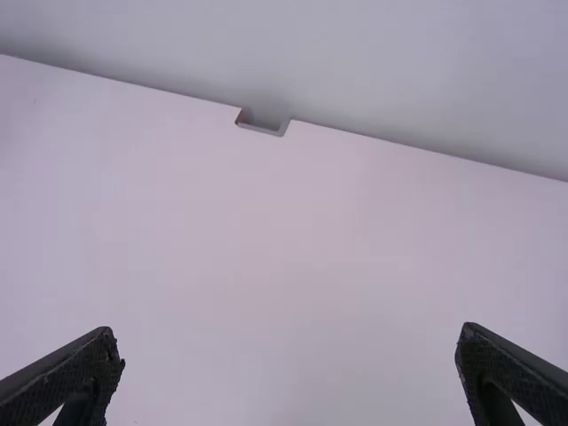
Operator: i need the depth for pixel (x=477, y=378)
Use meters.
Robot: 0.085 meters.
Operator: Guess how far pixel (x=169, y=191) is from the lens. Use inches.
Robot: 15.1 inches.
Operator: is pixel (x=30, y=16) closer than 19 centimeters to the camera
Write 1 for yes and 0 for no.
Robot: 0
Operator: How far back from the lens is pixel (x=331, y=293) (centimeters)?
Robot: 32.1 centimeters.
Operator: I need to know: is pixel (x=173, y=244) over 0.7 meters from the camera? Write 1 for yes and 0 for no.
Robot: 0
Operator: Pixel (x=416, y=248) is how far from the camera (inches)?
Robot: 13.4 inches.
